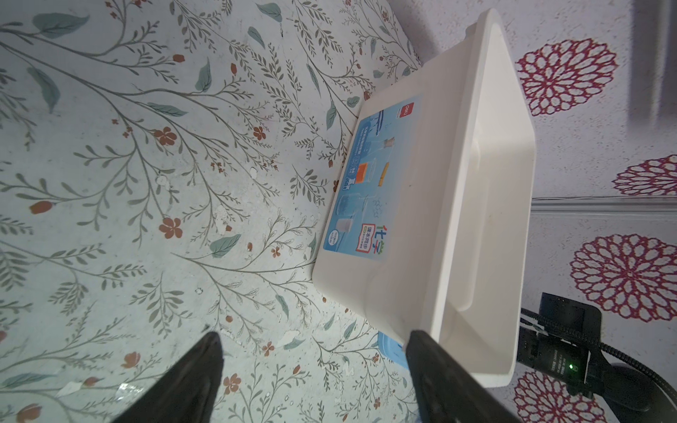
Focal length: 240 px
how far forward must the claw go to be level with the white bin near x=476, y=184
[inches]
approx. 11.3 in
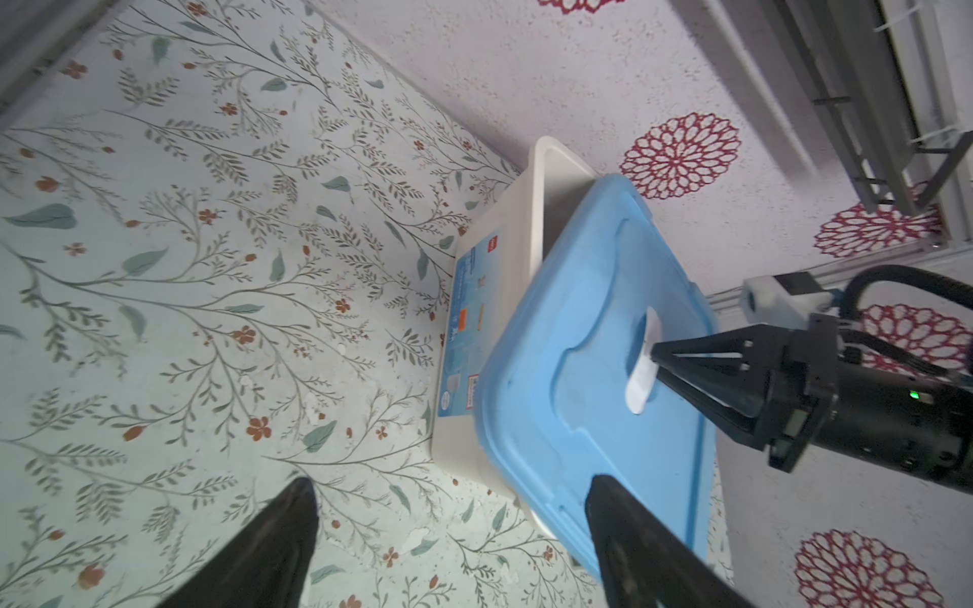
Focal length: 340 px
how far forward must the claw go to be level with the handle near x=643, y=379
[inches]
approx. 6.8 in
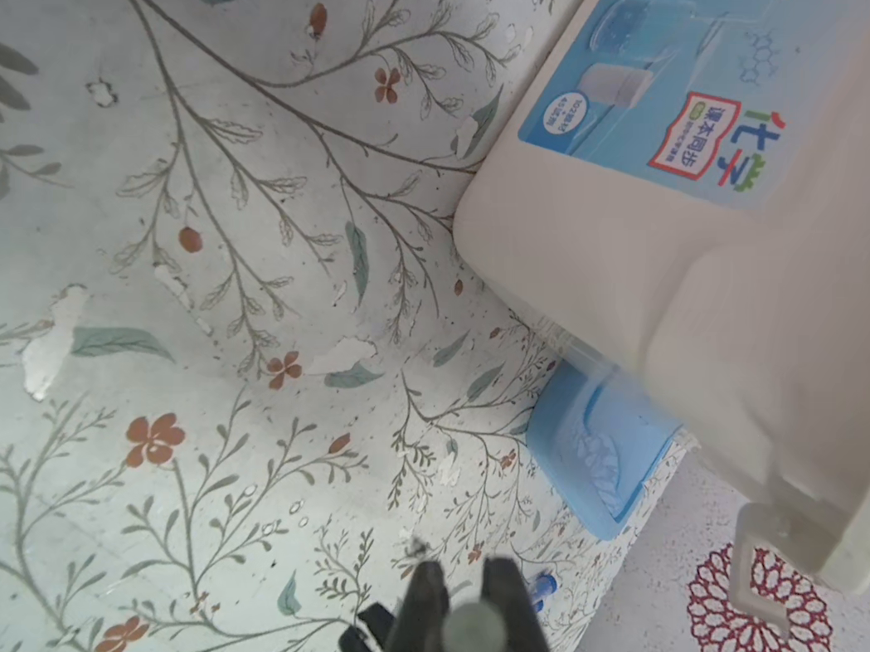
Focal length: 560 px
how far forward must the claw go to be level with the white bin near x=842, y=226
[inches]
approx. 3.0 in
